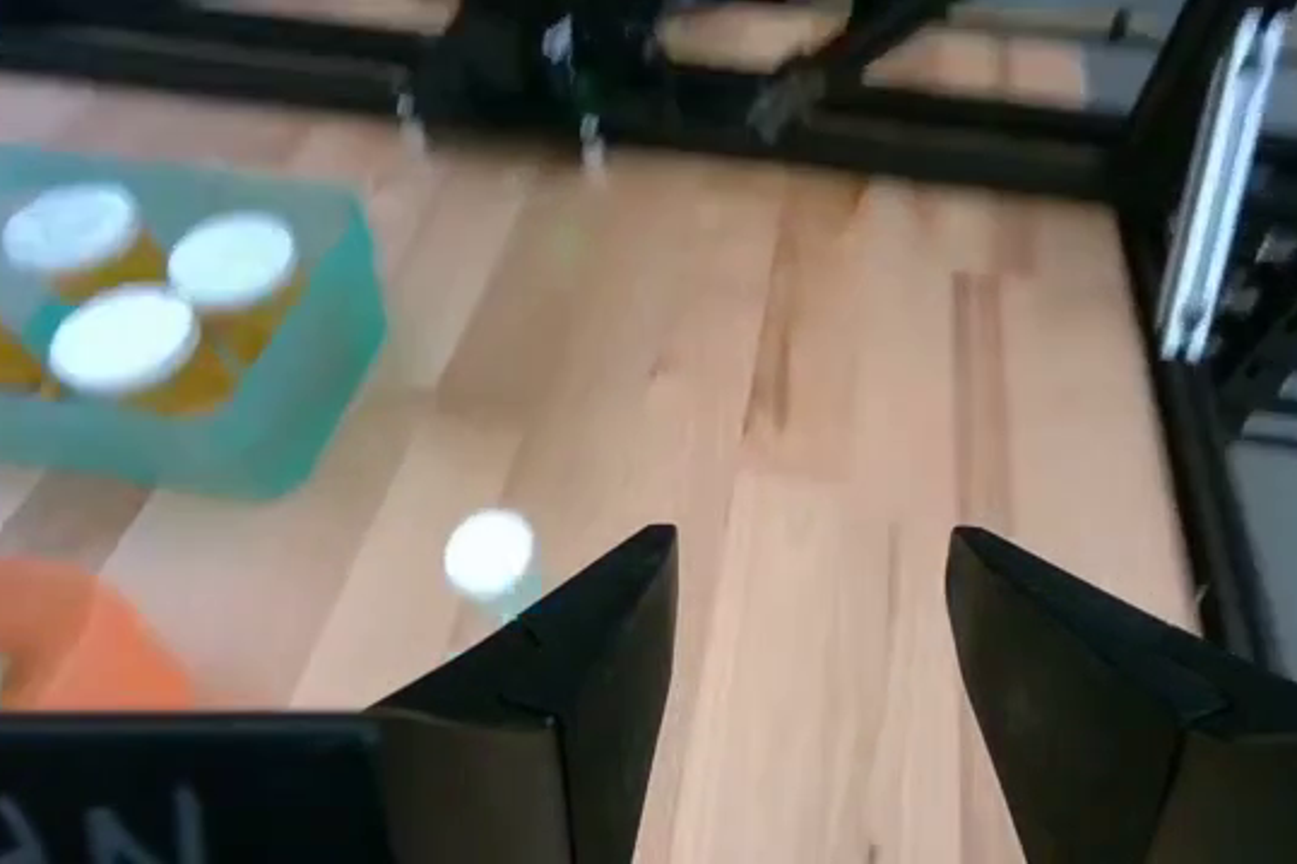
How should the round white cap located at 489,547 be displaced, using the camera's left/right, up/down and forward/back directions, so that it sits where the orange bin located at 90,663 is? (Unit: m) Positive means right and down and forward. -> (-0.115, 0.033, -0.015)
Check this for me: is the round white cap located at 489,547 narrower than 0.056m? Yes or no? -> yes
